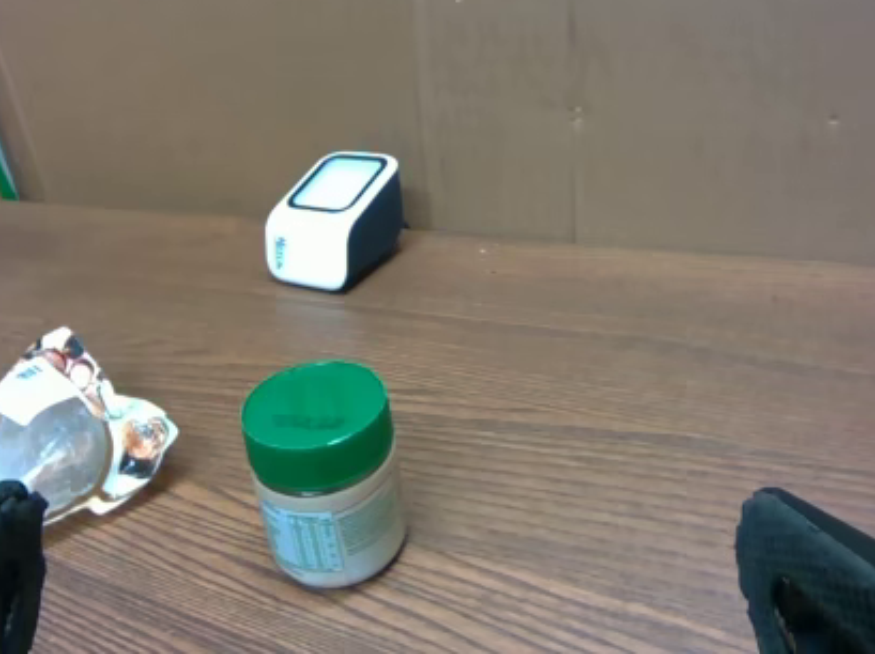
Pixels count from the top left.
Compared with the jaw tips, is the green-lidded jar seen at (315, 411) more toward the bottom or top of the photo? Top
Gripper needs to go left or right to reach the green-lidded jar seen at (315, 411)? Left
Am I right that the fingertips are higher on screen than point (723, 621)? Yes
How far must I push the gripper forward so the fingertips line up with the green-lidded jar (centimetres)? Approx. 17.9 centimetres
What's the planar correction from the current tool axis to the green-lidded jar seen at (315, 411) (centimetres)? Left: 4.1 centimetres; down: 11.3 centimetres
